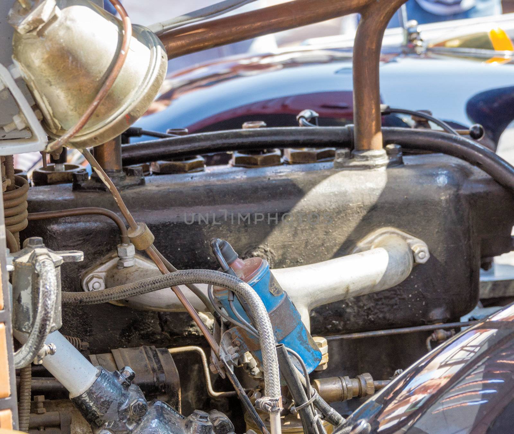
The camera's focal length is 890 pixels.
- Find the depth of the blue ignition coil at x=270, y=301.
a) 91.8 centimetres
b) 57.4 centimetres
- a) 91.8 centimetres
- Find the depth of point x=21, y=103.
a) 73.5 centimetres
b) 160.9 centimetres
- a) 73.5 centimetres
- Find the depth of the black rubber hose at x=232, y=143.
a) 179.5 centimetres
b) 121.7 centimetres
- b) 121.7 centimetres
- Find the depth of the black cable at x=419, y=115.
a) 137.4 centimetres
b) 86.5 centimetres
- a) 137.4 centimetres
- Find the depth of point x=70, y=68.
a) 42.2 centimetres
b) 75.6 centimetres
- b) 75.6 centimetres
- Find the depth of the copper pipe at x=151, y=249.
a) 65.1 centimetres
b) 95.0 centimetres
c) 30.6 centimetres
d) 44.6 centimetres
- b) 95.0 centimetres
